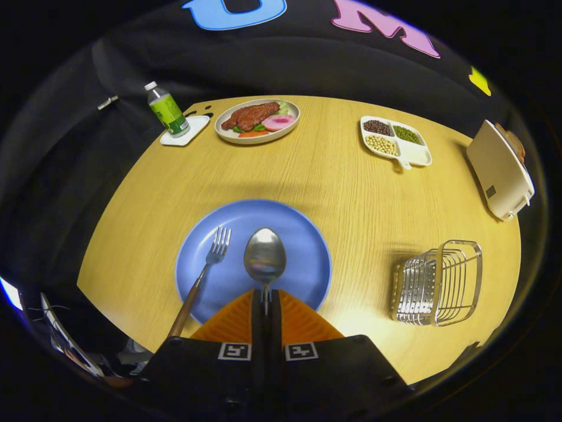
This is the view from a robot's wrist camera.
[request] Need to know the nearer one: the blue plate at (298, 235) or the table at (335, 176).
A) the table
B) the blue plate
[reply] B) the blue plate
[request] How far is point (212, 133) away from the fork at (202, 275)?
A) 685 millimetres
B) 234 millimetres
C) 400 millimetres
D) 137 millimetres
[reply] C) 400 millimetres
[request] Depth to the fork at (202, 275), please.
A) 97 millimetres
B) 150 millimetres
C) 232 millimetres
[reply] C) 232 millimetres
